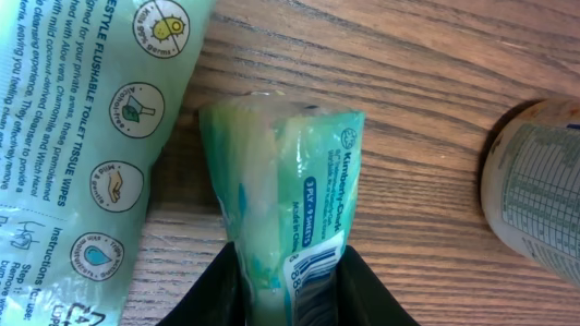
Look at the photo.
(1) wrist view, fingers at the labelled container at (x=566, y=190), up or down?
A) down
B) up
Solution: B
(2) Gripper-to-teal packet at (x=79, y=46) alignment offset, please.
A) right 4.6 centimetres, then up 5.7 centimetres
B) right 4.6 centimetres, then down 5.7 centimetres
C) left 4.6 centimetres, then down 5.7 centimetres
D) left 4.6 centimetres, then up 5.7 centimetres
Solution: D
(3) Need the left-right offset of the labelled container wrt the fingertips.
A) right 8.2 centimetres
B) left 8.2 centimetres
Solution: A
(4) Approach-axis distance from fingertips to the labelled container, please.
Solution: 1.9 centimetres
